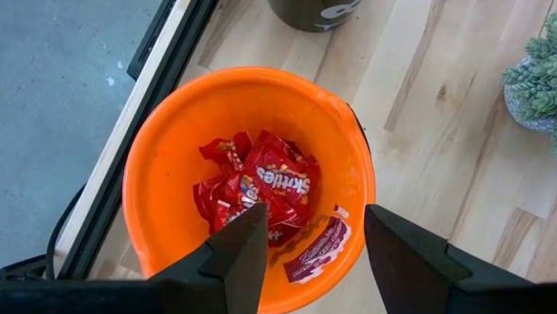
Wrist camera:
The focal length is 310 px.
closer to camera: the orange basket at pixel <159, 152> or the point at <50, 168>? the orange basket at pixel <159, 152>
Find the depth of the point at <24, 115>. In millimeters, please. 1157 millimeters
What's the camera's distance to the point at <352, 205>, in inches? 8.8 inches
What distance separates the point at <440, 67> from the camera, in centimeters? 35.0 centimeters
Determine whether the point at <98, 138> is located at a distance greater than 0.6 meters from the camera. yes
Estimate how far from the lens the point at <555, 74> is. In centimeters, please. 25.1 centimeters
